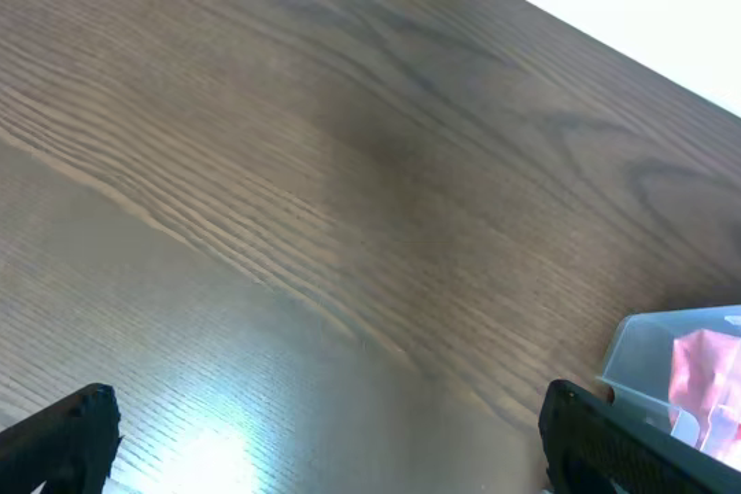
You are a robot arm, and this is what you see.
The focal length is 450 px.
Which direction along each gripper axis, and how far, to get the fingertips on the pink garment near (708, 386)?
11.0 inches to the right, then 6.1 inches down, then 6.6 inches forward
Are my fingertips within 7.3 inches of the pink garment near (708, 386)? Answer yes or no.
no
